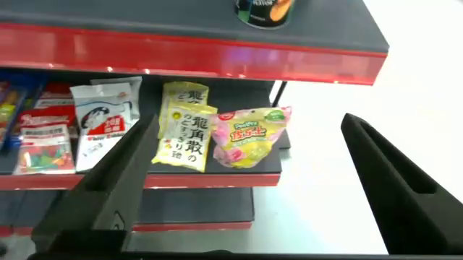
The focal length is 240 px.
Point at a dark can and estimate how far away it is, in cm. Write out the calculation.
Location: (264, 14)
Edges: (237, 14), (289, 14)
Span in pixels = 289 − 237 = 52 px
Physical span ≈ 5.6 cm
Distance = focal length × physical span / span in pixels = 240 × 5.6 / 52 = 25.8 cm
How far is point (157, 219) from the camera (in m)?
0.920
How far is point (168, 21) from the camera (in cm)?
25.0
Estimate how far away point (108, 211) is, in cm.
7.4
